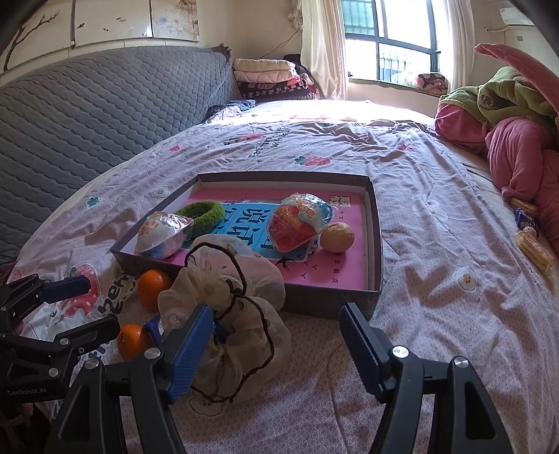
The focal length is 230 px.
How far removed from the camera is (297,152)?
0.507 m

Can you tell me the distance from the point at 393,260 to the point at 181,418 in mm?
243

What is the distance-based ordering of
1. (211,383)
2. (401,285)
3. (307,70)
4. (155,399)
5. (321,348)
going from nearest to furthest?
(155,399) → (211,383) → (321,348) → (401,285) → (307,70)

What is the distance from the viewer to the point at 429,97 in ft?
6.487

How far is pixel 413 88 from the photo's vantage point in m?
2.015

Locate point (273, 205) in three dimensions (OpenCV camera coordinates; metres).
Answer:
(-0.009, -0.031, 0.324)

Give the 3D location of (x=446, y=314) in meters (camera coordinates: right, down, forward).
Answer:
(0.158, 0.077, 0.158)

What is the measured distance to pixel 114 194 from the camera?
44.3cm

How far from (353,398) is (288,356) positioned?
55 mm

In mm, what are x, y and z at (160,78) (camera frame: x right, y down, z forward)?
(-599, -784, 864)

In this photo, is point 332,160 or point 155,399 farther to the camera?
point 332,160

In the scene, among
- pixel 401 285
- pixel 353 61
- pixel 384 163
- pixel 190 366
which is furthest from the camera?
pixel 353 61

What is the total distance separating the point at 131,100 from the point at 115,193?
0.605m

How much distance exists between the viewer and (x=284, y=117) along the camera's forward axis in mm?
852

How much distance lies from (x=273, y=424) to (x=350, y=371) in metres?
0.066

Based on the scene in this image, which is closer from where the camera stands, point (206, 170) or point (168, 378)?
point (168, 378)

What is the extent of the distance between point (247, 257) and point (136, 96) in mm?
1062

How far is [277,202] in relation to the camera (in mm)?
333

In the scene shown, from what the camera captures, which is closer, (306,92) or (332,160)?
(332,160)

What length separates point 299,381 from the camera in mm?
130

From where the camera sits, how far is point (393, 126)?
2.322ft

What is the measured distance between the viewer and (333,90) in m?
2.153

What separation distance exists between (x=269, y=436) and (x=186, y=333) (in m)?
0.096
